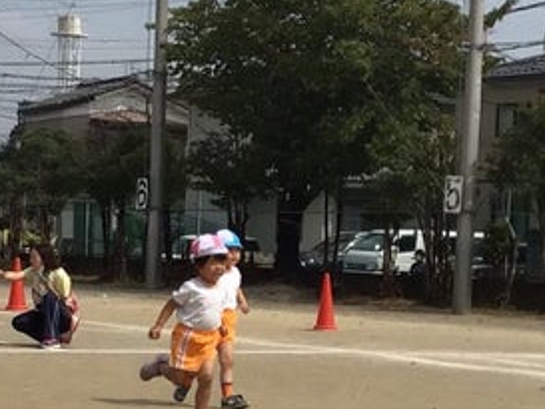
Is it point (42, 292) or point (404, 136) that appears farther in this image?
point (404, 136)

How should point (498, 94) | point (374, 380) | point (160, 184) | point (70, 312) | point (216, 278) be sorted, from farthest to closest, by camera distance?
point (498, 94)
point (160, 184)
point (70, 312)
point (374, 380)
point (216, 278)

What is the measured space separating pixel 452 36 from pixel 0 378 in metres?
22.7

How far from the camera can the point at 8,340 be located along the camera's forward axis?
1950 cm

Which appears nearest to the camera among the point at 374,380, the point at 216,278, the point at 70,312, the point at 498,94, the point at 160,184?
the point at 216,278

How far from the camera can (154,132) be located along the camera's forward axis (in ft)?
130

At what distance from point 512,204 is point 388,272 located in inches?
140

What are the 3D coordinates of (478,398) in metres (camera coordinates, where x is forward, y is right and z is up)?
(13.83, 1.90, -1.79)

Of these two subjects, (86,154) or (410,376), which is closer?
(410,376)

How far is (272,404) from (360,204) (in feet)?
91.0

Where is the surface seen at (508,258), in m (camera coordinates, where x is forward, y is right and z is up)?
(32.31, 5.09, -1.18)

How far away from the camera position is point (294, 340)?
69.2 ft

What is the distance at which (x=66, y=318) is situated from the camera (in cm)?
1846

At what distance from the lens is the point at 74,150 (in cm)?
4653

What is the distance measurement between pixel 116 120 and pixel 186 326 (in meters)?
52.6

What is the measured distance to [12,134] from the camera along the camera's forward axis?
5150cm

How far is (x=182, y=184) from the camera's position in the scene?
1674 inches

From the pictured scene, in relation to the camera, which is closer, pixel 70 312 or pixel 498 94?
pixel 70 312

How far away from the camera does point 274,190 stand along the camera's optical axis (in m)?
38.1

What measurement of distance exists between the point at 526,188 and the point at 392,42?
6.16 m

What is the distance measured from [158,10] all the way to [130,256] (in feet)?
33.9

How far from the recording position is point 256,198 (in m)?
39.3

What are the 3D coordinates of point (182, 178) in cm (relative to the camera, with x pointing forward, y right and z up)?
(4235, -246, 73)
